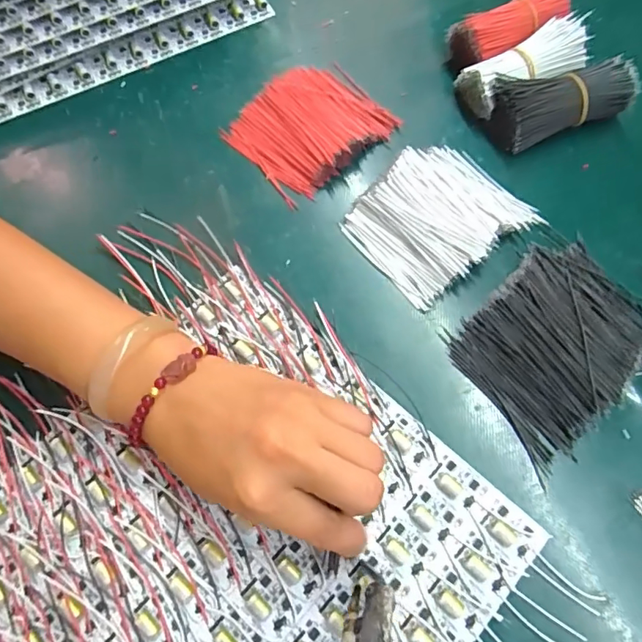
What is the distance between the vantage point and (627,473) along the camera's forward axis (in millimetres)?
276

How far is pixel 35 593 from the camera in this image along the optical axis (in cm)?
26.2

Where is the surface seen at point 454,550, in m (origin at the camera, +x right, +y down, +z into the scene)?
(0.071, 0.122, 0.266)

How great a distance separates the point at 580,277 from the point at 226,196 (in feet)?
0.80

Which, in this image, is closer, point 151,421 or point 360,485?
point 360,485

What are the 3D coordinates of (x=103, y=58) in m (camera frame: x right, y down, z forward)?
(-0.177, -0.214, 0.407)

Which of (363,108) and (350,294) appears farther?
(363,108)

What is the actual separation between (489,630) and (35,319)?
27.8 cm

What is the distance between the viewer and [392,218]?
329 millimetres

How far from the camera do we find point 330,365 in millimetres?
307

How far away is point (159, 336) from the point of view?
0.26 m

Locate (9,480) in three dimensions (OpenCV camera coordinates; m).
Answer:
(-0.178, 0.091, 0.285)

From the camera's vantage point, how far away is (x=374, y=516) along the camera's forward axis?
0.27 m

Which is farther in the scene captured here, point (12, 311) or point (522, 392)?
point (522, 392)

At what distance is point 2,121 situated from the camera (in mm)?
392

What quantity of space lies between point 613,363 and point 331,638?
21.3 centimetres

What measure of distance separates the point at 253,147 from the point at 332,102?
0.217ft

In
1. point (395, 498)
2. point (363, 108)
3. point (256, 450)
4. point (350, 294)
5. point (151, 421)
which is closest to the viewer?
point (256, 450)

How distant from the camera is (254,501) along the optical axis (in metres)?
0.21

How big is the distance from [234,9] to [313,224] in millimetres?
215

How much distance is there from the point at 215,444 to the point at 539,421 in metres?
0.18

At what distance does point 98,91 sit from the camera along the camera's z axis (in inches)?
15.75

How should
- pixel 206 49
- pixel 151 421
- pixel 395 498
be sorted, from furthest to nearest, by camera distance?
pixel 206 49 → pixel 395 498 → pixel 151 421
